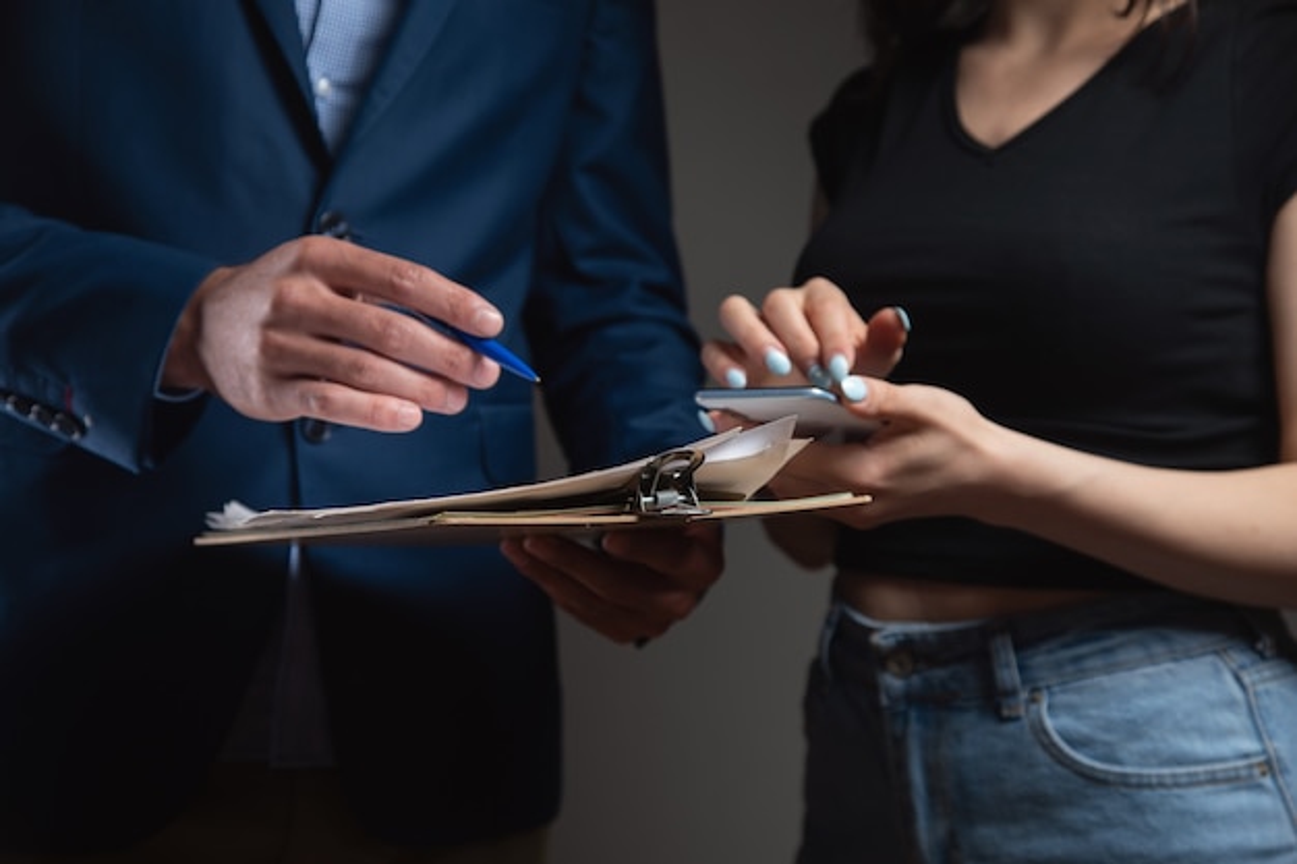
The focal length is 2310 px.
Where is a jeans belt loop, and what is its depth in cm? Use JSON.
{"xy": [1005, 676], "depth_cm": 123.8}
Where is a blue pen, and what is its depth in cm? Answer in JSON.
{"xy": [477, 344], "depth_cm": 105.9}
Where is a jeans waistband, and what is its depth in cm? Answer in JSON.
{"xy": [1036, 647], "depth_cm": 124.3}
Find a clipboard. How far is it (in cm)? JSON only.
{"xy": [556, 504], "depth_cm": 102.3}
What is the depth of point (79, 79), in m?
1.28
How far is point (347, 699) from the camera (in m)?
1.31
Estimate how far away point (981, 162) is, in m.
1.33
